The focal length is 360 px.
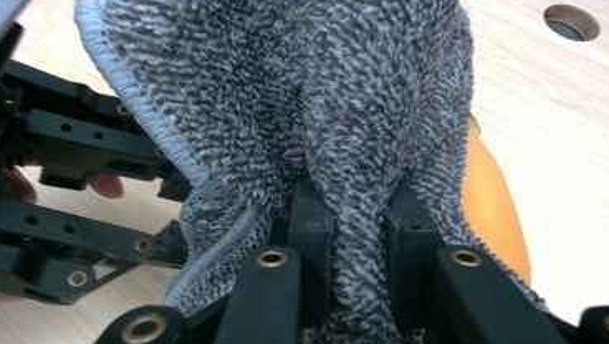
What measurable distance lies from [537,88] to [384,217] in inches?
10.66

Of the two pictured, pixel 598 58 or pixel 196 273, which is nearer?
pixel 196 273

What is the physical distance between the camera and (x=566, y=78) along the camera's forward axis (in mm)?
287

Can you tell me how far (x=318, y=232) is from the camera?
73 millimetres

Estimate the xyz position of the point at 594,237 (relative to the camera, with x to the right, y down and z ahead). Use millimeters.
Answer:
(184, 42, 220)

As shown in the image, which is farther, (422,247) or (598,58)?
(598,58)

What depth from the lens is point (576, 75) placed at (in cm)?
28.9

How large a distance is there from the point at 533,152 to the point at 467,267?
22.9 centimetres

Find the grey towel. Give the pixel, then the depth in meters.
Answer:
(340,86), 0.077 meters

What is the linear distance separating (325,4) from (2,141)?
0.379 feet

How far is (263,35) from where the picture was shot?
0.09 metres

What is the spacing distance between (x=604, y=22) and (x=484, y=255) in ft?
1.26

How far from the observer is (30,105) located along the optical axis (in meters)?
0.14

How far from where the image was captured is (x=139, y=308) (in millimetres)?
62

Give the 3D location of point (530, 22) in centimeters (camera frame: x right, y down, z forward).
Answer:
(20.6, -13.7, 32.1)

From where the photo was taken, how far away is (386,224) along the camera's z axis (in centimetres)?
8.1

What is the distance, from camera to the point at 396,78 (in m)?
0.08

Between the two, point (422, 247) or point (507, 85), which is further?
point (507, 85)
